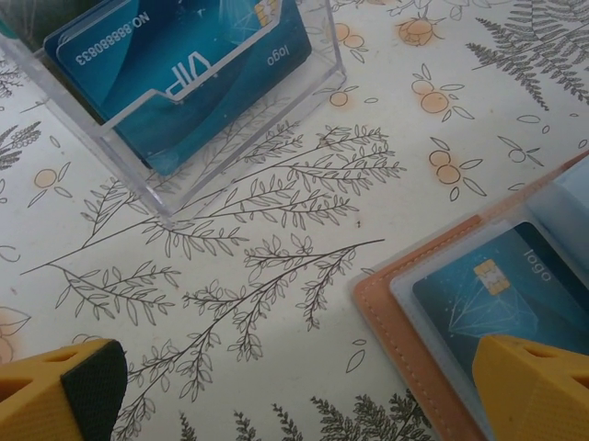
Prompt: Is it the case that pixel (226, 390) lies farther from the camera than pixel (191, 233)?
Response: no

Prompt: Depth reading at pixel (389, 205)? Measure in m.
Response: Roughly 0.145m from the viewpoint.

Prompt: Are the camera and the holder at (405, 331) separated by more than 0.06m?
Response: yes

Prompt: distance from camera to pixel (132, 87)? Measure in m.
Response: I'd estimate 0.122m.

Prompt: please estimate depth for pixel (276, 295)
Measure in m.
Response: Its depth is about 0.133m.

Prompt: Checking: how far is pixel (320, 330) from my camera right now? Measure in m.
Response: Its depth is about 0.127m.

Prompt: At what distance from the camera does pixel (174, 26) appear? Measure in m.
Response: I'd estimate 0.124m.

